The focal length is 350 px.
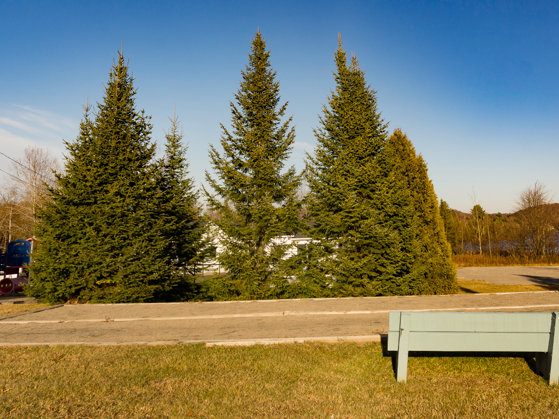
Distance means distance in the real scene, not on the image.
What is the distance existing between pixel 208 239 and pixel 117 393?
27.1ft

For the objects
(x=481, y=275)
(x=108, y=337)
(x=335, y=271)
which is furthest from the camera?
(x=481, y=275)

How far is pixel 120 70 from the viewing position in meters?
11.6

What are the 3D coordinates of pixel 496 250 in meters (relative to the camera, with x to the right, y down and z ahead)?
(20.32, 3.80, 33.32)

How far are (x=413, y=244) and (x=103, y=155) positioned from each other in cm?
1008

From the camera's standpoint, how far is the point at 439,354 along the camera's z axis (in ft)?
16.8

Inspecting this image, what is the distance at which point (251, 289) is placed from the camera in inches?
433

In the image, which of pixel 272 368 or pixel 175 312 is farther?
pixel 175 312

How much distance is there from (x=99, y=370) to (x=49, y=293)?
7038 mm

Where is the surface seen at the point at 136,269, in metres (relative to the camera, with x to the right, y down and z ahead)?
(-4.04, 1.71, 9.92)

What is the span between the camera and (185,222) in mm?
11828

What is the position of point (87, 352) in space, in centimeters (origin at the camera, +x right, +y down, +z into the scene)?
(-285, 212, 519)

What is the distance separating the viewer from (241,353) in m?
5.09

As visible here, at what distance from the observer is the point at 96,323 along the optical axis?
24.2 feet

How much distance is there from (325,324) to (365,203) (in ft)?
17.4

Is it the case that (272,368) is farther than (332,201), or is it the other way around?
(332,201)

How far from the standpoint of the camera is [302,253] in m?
11.6

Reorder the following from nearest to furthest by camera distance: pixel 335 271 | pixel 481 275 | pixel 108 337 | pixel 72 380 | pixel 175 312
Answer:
pixel 72 380 → pixel 108 337 → pixel 175 312 → pixel 335 271 → pixel 481 275

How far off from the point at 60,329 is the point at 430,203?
10.8m

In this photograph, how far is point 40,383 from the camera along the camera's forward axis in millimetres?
3994

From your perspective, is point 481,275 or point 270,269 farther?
point 481,275

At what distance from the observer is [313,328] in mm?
6683

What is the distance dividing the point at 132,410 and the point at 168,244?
8117 millimetres
